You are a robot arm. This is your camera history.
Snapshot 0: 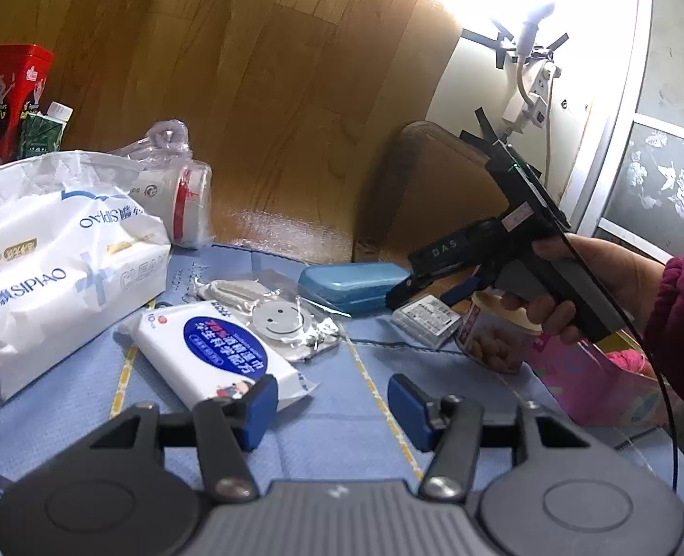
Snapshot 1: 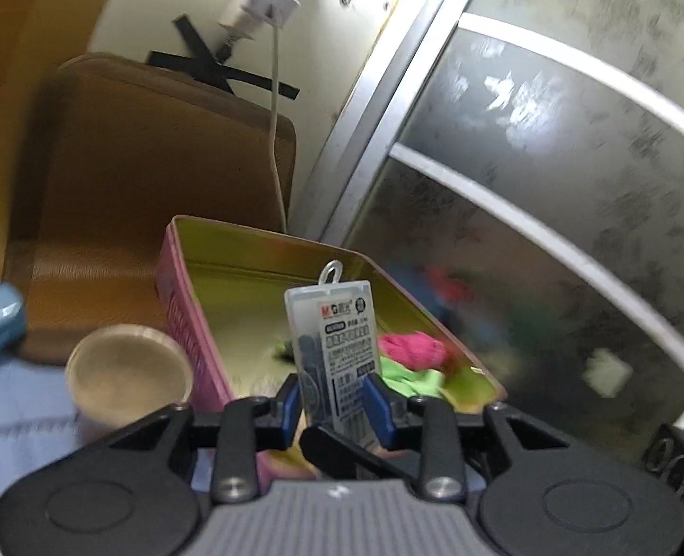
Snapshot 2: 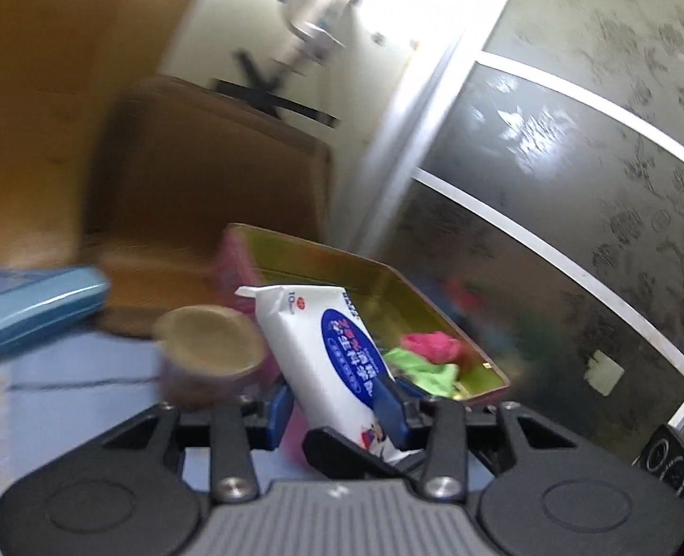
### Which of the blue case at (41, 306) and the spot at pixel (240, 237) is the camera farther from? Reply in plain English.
Depth comparison of the blue case at (41, 306) and the spot at pixel (240, 237): the farther is the spot at pixel (240, 237).

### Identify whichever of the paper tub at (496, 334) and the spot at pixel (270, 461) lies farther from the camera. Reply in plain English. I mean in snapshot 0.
Of the pair the paper tub at (496, 334) and the spot at pixel (270, 461), the one farther out is the paper tub at (496, 334).

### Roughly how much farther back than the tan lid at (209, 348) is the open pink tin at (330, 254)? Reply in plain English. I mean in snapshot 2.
The range offset of the open pink tin at (330, 254) beyond the tan lid at (209, 348) is 29 cm.

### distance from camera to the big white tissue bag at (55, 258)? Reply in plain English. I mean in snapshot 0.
The camera's distance to the big white tissue bag at (55, 258) comes out to 14 cm.

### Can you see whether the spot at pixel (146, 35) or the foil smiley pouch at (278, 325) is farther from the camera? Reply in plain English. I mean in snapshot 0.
Between the spot at pixel (146, 35) and the foil smiley pouch at (278, 325), the more distant from the lens is the spot at pixel (146, 35).

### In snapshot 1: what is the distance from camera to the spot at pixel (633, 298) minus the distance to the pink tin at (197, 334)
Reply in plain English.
The spot at pixel (633, 298) is farther from the camera than the pink tin at (197, 334) by 12 cm.

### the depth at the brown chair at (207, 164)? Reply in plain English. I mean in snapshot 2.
From where the picture was taken, the brown chair at (207, 164) is about 40 cm away.

